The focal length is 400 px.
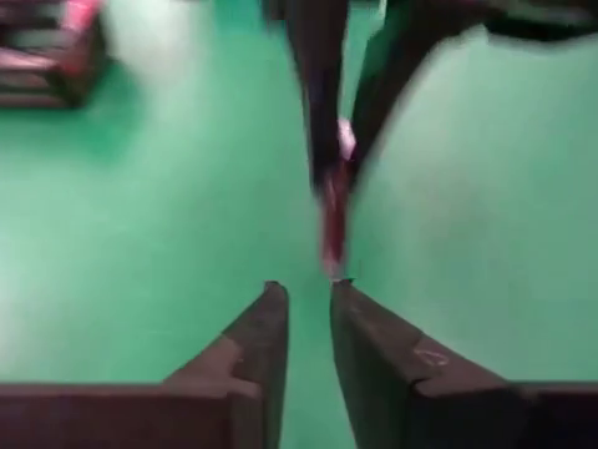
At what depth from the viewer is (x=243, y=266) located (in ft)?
0.785

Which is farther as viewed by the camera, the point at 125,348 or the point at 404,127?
the point at 404,127

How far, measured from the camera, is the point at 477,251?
23.3 centimetres

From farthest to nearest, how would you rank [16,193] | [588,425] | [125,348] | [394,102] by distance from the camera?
[16,193], [125,348], [394,102], [588,425]

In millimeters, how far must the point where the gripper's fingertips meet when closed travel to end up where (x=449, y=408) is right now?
63

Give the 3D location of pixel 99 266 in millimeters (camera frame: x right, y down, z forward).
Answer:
(-127, 26, 246)

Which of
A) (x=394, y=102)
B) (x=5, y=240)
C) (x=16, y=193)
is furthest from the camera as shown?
(x=16, y=193)

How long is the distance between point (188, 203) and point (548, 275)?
0.710 feet

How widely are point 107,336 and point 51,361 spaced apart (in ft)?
0.108

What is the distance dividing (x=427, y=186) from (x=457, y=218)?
0.029m

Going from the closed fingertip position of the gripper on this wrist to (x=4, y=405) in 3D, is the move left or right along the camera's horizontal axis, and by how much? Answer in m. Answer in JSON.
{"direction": "left", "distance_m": 0.029}

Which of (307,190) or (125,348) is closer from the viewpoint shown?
(125,348)

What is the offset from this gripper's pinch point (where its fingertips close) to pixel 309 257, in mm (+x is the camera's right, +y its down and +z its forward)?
(3, -1, 130)

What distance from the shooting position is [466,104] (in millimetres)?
298

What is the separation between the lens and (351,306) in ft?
0.294

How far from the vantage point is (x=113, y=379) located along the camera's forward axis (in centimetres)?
20.7

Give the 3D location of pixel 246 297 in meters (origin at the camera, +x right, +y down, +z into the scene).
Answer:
(-0.030, 0.041, 0.228)

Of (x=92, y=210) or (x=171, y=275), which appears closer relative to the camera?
(x=171, y=275)

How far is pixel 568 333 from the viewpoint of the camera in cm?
20.5

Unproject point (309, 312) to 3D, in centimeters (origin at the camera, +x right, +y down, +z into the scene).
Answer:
(0.5, 4.8, 22.0)

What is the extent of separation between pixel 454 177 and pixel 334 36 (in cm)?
16.6

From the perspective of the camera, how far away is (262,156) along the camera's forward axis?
0.942 feet

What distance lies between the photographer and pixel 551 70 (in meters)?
0.310

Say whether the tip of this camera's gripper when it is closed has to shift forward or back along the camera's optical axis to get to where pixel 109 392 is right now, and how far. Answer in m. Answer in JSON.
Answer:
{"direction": "back", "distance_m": 0.076}

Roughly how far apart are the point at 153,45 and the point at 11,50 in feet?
0.497

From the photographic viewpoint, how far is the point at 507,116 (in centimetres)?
28.8

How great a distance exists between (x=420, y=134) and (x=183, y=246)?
0.178 meters
